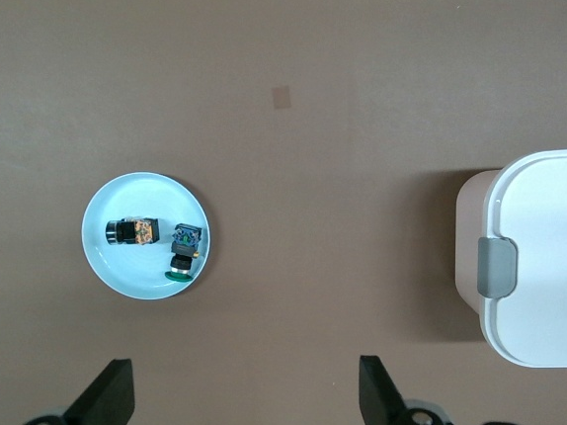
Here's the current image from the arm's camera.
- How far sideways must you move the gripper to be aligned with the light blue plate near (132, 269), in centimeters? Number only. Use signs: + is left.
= +19.7
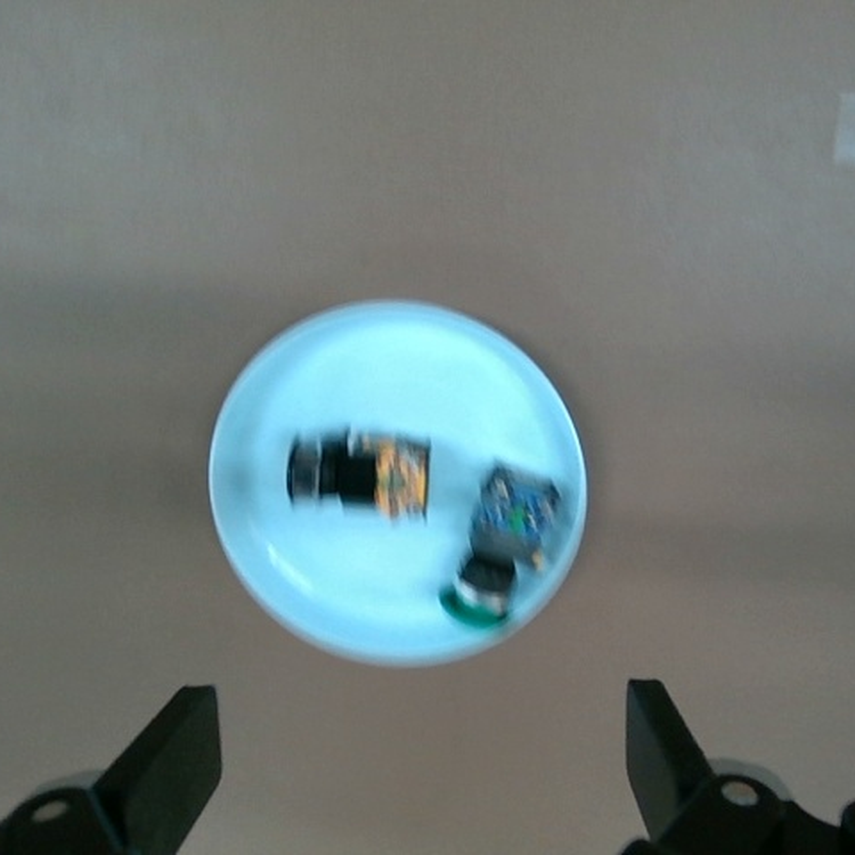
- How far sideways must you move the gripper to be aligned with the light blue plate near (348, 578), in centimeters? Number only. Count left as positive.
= +5.5
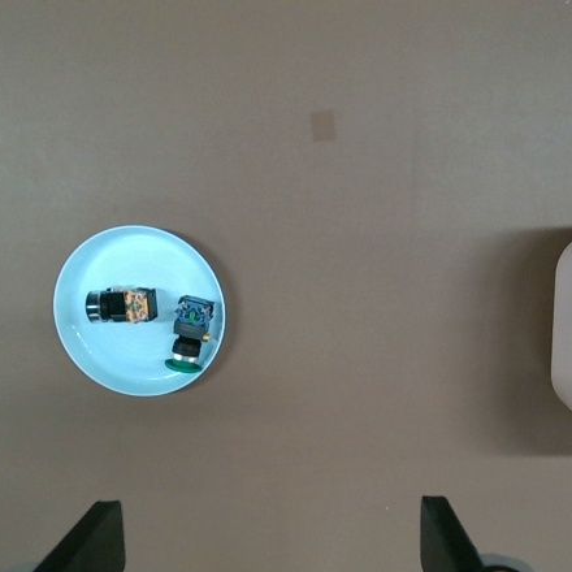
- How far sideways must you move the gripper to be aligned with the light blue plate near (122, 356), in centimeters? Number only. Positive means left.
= +19.5
